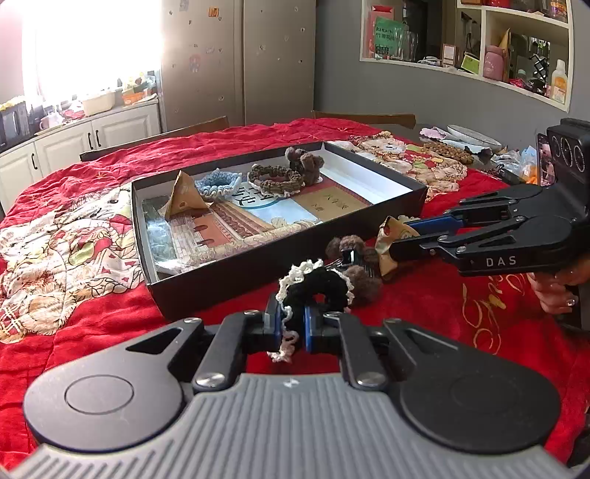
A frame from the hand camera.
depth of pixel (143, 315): 19 centimeters
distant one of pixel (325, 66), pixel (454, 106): pixel (325, 66)
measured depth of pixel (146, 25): 141 centimeters
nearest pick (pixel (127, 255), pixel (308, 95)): pixel (127, 255)
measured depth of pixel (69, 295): 20 centimeters
